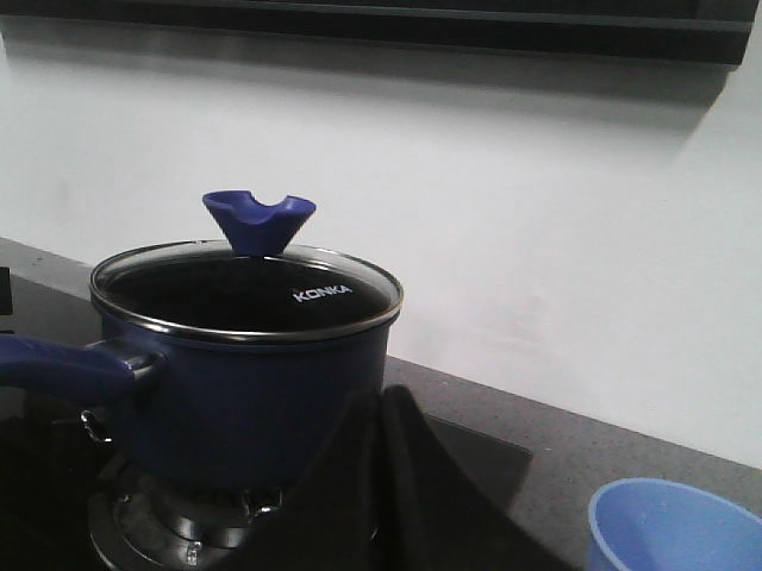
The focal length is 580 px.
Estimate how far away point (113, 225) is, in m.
0.738
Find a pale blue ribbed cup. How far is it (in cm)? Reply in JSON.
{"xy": [651, 524], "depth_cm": 26.4}
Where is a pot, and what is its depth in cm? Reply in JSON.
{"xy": [223, 369], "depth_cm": 26.6}
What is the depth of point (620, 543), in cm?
25.6
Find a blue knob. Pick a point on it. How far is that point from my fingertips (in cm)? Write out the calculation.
Where the fingertips would meet: pixel (392, 432), depth ≈ 11.7 cm
Blue knob: pixel (257, 228), depth ≈ 31.9 cm
Forward = object depth - fingertip depth = 31.9 - 11.7 = 20.2 cm
Right of the fingertips ≈ -6.8 cm
Down from the fingertips ≈ -5.5 cm
Distance = sqrt(forward^2 + right^2 + down^2) = sqrt(20.2^2 + (-6.8)^2 + (-5.5)^2) = 22.0 cm
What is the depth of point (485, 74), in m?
0.504
